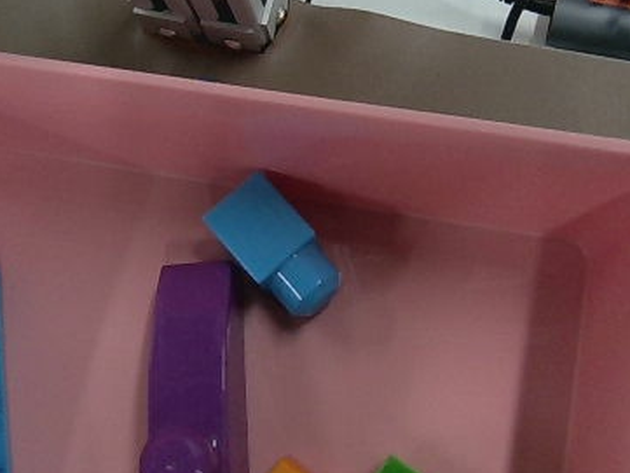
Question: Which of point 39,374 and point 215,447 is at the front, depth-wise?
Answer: point 215,447

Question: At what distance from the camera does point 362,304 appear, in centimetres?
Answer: 35.4

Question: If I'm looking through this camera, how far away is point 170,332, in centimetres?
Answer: 32.8

